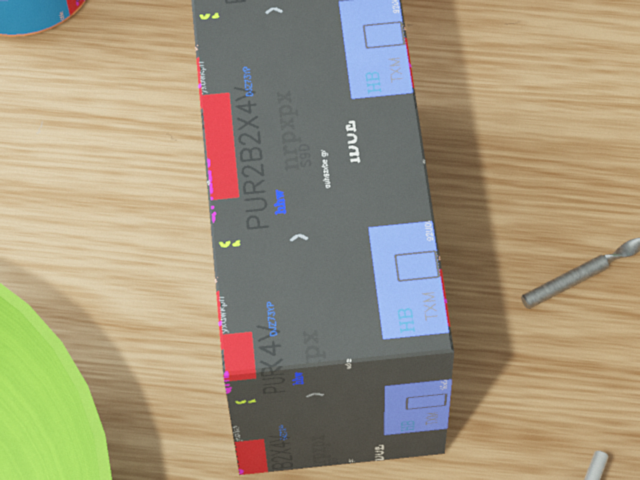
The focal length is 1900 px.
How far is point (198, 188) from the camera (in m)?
0.618
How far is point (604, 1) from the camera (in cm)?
65.0
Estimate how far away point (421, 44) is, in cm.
64.3
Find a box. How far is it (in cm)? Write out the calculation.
Location: (321, 234)
Endpoints: (211, 238), (433, 217)
Apparent size = sqrt((433 - 211)**2 + (238 - 217)**2) = 223 px
Real size ~ 6.2 cm
Distance = focal length * real size / apparent size = 1900 * 6.2 / 223 = 52.8 cm
